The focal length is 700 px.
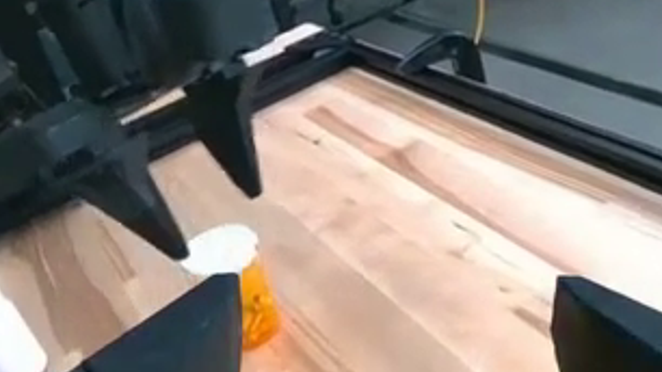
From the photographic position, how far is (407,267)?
1.513 feet

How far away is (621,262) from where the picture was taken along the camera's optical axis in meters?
0.412

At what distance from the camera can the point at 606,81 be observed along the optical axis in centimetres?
245.2

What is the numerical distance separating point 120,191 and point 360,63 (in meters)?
0.453

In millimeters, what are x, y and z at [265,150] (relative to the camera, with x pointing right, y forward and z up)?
(-61, 651, 33)

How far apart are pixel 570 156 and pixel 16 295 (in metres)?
0.439

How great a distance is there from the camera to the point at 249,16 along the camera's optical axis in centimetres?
33.9

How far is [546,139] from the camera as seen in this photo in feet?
1.778

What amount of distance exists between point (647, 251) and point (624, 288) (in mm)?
36

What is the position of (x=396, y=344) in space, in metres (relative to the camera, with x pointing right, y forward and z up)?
(0.038, 0.405, -0.092)

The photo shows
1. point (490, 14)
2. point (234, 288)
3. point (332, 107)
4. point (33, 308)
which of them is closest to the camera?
point (234, 288)

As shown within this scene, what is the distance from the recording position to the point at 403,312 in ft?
1.402

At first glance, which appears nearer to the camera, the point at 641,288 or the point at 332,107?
the point at 641,288

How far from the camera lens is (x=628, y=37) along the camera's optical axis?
2.704m

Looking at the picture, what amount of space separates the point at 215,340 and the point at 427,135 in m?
0.526

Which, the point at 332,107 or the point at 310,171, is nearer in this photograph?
the point at 310,171

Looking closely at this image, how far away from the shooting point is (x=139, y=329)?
8.5 cm

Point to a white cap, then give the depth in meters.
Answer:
[219, 247], 0.418 meters
